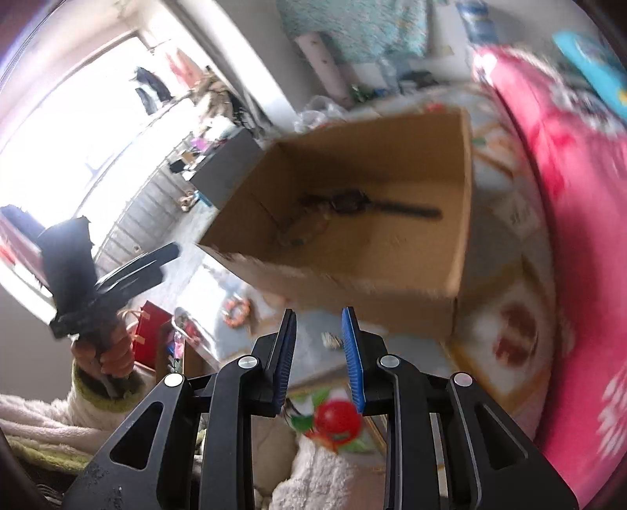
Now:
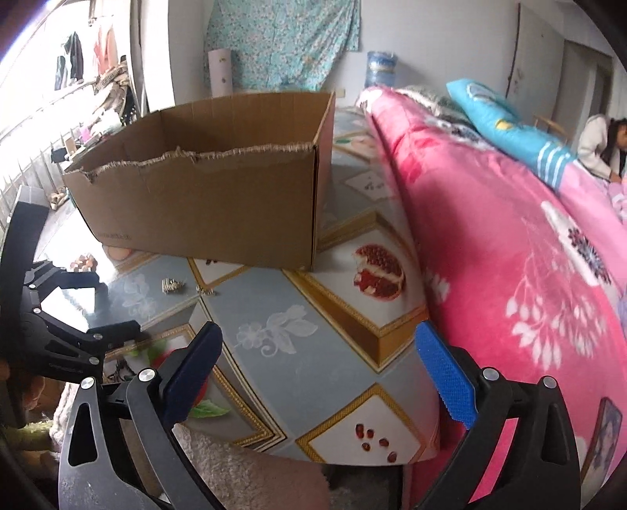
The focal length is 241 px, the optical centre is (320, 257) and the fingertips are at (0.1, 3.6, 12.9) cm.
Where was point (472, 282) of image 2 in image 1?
[593, 352]
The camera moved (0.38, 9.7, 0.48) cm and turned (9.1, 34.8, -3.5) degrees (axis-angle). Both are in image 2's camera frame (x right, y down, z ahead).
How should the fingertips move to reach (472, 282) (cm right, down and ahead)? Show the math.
Same point in image 1: (593, 352)
Lens distortion: too large to triangulate
Depth by eye ≈ 19.3 cm
Right of the camera ≈ 14.3 cm
Down from the camera ≈ 2.3 cm
From the fingertips = (right, down, depth) − fingertips = (14.3, 2.3, 19.3) − (0.1, 3.6, 12.9) = (14.2, -1.3, 6.4) cm
Would the fingertips close on that exact spot? no
